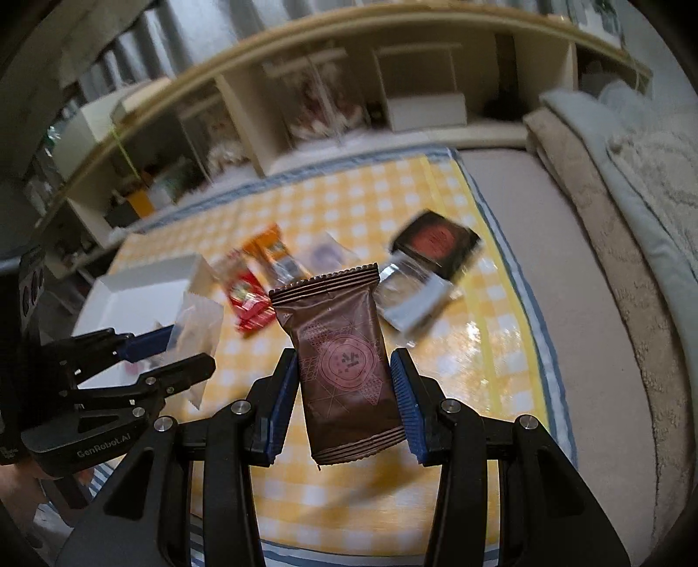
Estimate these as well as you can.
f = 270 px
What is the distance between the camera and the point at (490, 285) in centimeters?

24.6

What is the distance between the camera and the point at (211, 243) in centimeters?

40.4

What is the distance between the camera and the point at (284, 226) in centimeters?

37.4

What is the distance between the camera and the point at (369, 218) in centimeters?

34.3

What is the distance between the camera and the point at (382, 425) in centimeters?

9.9

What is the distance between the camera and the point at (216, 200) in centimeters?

48.0

